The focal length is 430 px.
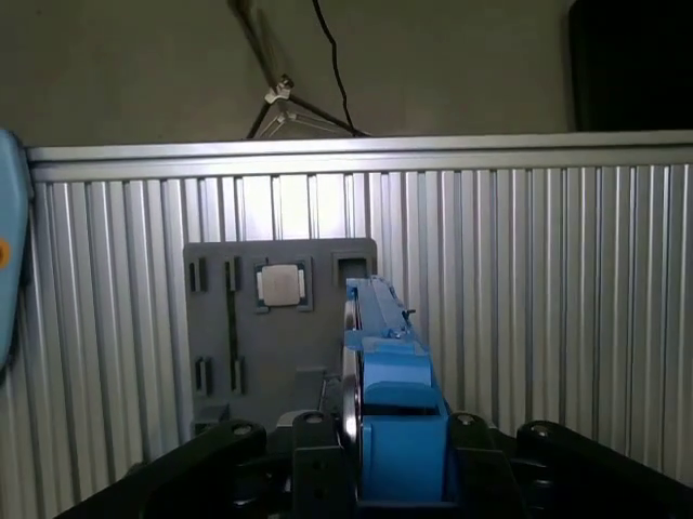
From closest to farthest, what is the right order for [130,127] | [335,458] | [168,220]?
[335,458] < [168,220] < [130,127]

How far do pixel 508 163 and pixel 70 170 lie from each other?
46.7cm

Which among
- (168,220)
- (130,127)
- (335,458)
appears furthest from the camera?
(130,127)

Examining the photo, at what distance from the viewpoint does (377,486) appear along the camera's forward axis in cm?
10.7

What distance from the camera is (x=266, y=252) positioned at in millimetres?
453

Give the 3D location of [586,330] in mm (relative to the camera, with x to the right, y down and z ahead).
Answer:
(273, 75, 486)

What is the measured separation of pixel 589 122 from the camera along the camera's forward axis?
1224 mm

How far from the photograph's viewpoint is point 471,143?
0.461 meters

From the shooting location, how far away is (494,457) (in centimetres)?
9.4

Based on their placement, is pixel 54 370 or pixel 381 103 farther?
pixel 381 103

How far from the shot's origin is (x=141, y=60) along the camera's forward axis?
1.221 meters

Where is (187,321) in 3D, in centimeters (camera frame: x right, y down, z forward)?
(-17.1, 6.1, 45.8)

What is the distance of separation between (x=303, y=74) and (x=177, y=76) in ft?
1.201

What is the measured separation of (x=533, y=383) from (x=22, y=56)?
153.6 centimetres

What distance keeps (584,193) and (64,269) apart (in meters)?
0.576

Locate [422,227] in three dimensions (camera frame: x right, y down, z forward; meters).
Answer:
(0.083, -0.041, 0.471)

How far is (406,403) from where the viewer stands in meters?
0.116

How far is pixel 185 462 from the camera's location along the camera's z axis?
93 mm

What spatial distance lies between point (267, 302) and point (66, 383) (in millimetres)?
246

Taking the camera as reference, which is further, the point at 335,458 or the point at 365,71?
the point at 365,71

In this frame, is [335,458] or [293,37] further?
[293,37]

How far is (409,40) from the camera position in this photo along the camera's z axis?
4.113 ft

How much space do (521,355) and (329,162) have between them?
304 mm
